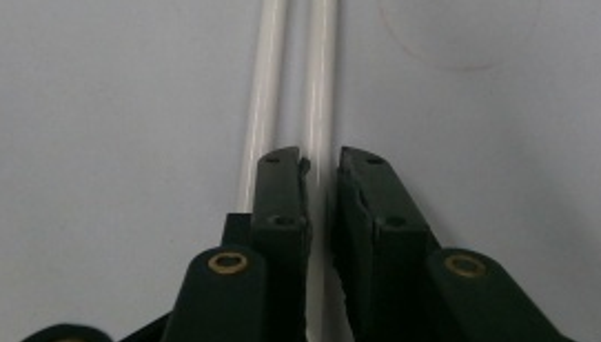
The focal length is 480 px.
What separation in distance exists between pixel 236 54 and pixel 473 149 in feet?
0.198

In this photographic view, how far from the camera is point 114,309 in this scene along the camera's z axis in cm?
10.8

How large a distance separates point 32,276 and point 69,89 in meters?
0.045

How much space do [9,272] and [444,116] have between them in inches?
4.25

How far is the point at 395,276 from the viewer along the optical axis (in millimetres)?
72

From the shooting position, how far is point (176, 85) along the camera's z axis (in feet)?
0.380

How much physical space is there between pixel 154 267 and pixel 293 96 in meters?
0.051

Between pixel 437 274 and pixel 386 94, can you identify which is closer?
pixel 437 274

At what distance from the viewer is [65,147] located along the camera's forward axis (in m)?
0.113

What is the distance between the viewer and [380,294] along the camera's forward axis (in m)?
0.073

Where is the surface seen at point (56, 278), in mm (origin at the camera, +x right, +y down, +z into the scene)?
(-57, 25, 109)

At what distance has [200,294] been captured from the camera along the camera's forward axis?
0.058 m

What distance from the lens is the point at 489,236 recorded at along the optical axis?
0.363 ft

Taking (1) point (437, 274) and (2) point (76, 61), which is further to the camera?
(2) point (76, 61)

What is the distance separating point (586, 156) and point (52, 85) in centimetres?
12.8

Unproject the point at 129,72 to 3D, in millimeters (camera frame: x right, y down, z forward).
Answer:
(-42, -24, 116)

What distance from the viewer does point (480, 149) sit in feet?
0.372

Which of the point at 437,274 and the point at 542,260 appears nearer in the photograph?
the point at 437,274

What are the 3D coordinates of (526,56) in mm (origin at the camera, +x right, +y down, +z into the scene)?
(54, -27, 117)

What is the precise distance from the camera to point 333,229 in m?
0.096
